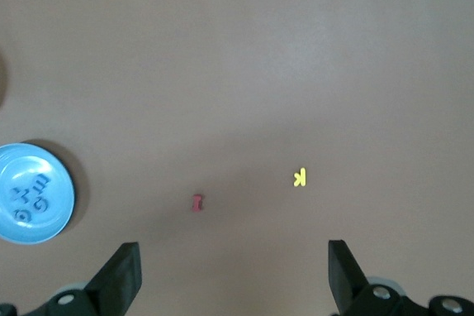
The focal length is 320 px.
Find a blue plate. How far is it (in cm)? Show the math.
Location: (31, 184)
Endpoints: (32, 145), (32, 243)
Size in the image = 243 − 145 = 98 px
Actual size ≈ 19.5 cm
Distance = focal length × actual size / size in the image = 320 × 19.5 / 98 = 63.7 cm
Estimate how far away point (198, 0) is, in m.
0.571
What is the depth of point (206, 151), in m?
0.608
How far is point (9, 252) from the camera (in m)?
0.654
